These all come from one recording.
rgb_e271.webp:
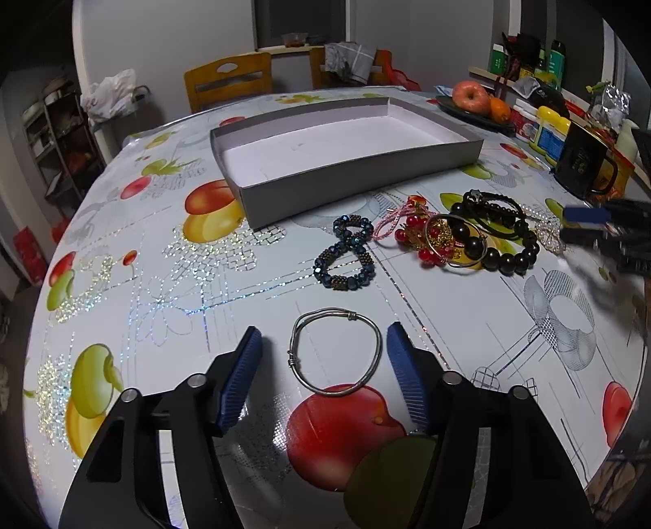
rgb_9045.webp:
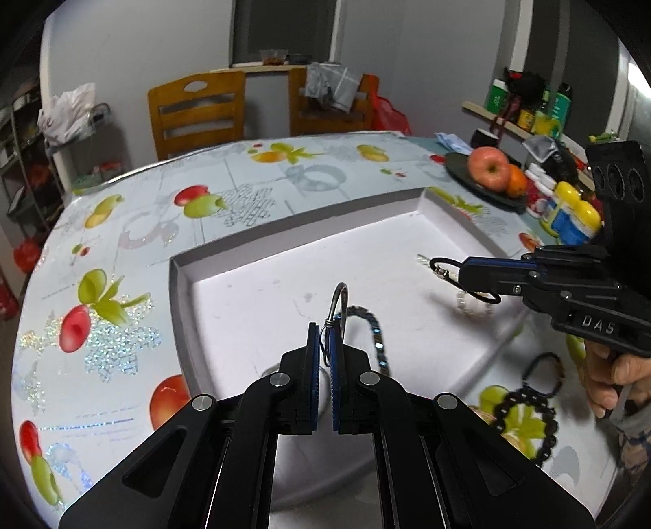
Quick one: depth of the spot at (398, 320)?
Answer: 19.7 cm
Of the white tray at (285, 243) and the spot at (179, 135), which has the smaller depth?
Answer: the white tray at (285, 243)
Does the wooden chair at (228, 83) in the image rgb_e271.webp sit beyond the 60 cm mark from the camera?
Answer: yes
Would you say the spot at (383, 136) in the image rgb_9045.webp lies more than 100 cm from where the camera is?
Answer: no
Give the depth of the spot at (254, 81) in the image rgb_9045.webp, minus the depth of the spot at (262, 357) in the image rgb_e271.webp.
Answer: 75.5 cm
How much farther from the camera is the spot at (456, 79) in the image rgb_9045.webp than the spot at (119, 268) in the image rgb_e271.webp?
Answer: 59.7 cm
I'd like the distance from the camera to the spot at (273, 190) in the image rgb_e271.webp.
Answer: 16.2 cm
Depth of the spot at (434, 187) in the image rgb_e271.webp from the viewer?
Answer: 22.0 cm
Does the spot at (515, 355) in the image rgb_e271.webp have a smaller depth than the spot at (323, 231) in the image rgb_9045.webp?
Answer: yes
